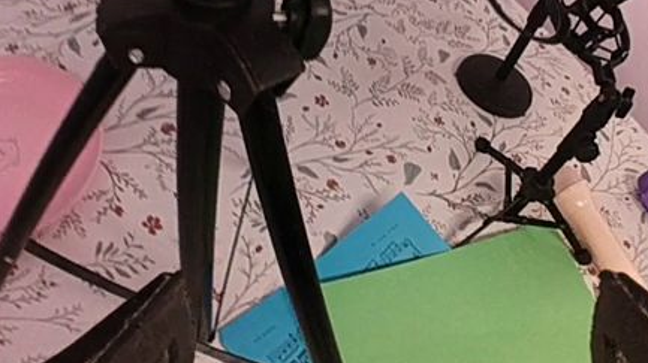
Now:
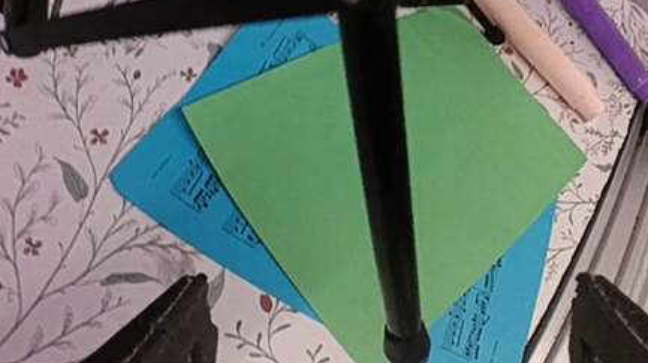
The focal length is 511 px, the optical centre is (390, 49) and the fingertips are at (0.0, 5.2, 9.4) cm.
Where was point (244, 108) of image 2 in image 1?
[345, 298]
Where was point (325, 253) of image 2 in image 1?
out of view
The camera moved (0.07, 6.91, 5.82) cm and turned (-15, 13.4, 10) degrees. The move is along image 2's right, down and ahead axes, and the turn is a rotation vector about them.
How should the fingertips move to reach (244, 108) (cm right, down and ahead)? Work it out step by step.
Same point in image 1: (345, 298)
Lens distortion: too large to triangulate
Depth by eye ~ 34.3 cm
Right of the camera ~ -10.1 cm
Down from the camera ~ 4.1 cm
Offset = (right, down, depth) - fingertips = (-10.1, 4.1, 34.3) - (0.0, 5.2, 9.4) = (-10.1, -1.1, 24.9) cm
Between the fingers? no
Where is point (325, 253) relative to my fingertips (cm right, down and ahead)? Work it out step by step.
Same point in image 1: out of view, so can't triangulate
Depth by eye ~ 30.6 cm
Right of the camera ~ -4.2 cm
Down from the camera ~ 13.0 cm
Offset = (right, down, depth) - fingertips = (-4.2, 13.0, 30.6) - (0.0, 5.2, 9.4) = (-4.2, 7.8, 21.2) cm
Between the fingers? no
